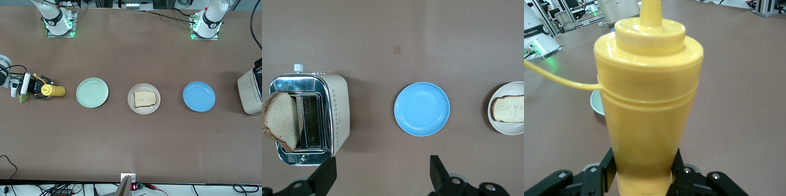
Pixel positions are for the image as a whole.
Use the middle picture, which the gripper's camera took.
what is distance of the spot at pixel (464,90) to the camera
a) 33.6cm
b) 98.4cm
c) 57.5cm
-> c
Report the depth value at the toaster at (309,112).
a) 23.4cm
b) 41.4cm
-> b
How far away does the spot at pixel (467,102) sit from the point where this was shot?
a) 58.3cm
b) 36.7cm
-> a
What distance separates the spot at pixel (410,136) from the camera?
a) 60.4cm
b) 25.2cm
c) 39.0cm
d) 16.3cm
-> a
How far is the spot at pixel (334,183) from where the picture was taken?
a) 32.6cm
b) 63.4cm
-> b
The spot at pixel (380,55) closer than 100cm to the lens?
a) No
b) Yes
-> b
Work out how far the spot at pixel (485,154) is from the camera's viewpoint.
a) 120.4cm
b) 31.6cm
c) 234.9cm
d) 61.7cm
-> d
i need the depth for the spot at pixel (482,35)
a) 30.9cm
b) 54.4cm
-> b
